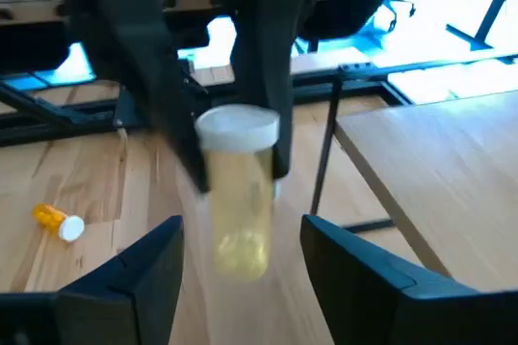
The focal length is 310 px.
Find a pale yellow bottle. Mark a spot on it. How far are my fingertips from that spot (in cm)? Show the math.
Where the fingertips would meet: pixel (248, 226), depth ≈ 10.9 cm
Pale yellow bottle: pixel (239, 188), depth ≈ 11.1 cm
Ahead = object depth - fingertip depth = 11.1 - 10.9 = 0.2 cm
Right of the fingertips ≈ -0.3 cm
Down from the fingertips ≈ -1.3 cm
Straight-line distance = √(ahead² + right² + down²) = √(0.2² + (-0.3)² + (-1.3)²) = 1.3 cm
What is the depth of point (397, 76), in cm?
52.2
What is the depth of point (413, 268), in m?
0.067
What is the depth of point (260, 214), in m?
0.118
